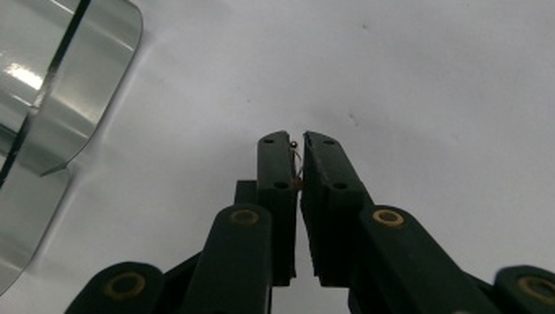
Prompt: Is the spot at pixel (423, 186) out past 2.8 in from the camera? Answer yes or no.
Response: Yes.

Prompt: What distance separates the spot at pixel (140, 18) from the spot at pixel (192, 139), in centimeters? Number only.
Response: 4.6

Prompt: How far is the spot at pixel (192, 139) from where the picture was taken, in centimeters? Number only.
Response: 13.4

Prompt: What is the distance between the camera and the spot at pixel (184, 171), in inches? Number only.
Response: 5.4

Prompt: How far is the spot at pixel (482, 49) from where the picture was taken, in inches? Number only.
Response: 5.1

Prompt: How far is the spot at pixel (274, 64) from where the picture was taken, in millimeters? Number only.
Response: 129

